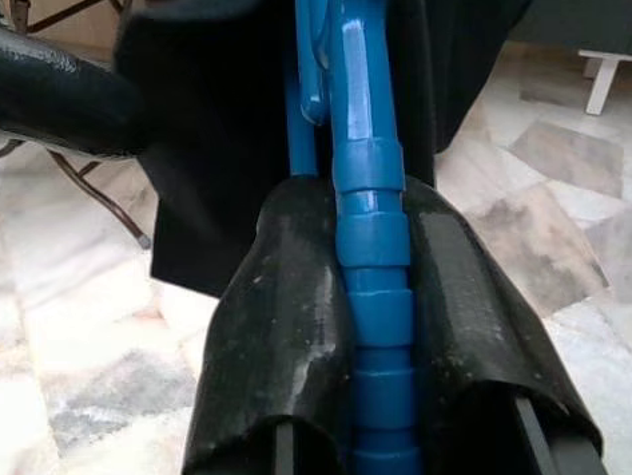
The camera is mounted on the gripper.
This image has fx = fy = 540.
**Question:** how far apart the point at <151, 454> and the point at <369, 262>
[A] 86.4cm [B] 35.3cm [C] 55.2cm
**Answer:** A

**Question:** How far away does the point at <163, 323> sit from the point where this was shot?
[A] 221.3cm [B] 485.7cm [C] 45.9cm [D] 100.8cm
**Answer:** D

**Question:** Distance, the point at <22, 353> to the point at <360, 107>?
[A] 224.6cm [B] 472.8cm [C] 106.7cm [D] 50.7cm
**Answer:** C

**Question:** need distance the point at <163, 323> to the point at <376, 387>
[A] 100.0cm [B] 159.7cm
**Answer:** A

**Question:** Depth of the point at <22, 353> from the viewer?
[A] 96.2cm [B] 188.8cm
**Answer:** A

